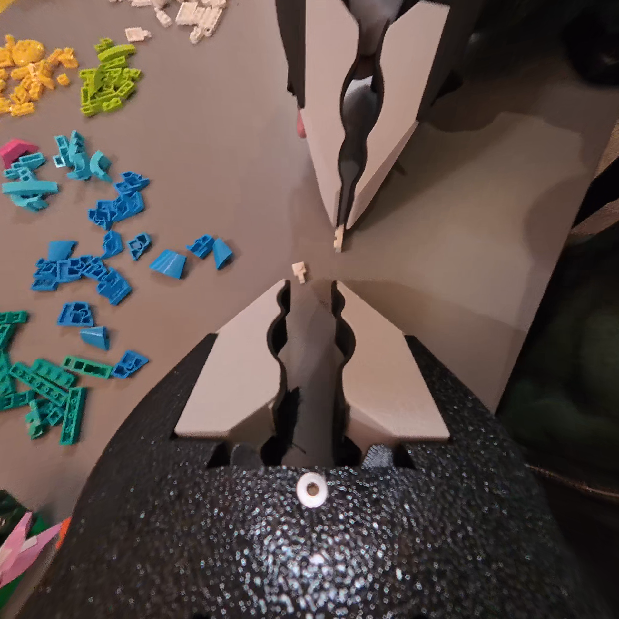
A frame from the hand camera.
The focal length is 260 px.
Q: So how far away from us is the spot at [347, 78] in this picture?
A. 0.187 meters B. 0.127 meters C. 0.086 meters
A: B
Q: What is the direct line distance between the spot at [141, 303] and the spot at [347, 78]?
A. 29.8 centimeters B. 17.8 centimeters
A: B
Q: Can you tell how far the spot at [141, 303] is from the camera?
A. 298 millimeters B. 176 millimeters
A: B
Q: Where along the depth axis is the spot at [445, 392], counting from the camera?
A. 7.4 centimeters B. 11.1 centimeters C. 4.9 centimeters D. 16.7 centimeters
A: A
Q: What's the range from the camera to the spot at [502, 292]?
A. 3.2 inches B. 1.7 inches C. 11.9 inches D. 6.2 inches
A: D
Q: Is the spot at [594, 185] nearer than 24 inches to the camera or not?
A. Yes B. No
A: A
